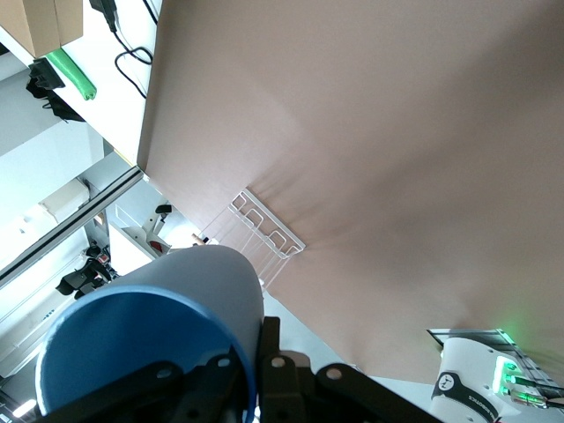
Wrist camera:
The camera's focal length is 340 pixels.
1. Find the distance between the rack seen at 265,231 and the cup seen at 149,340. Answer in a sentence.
The segment joining the rack seen at 265,231 and the cup seen at 149,340 has a length of 82.5 centimetres.
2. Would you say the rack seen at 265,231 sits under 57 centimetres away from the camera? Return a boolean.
false
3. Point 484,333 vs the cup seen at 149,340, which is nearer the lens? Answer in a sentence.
Of point 484,333 and the cup seen at 149,340, the camera is closer to the cup seen at 149,340.
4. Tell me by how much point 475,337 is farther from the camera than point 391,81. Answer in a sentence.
Taking point 391,81 as the reference, point 475,337 is farther away by 28.1 centimetres.
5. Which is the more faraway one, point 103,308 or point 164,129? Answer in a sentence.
From the camera's viewpoint, the farther of point 103,308 and point 164,129 is point 164,129.
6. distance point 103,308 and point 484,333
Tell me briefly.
Point 103,308 and point 484,333 sit about 80.9 centimetres from each other.
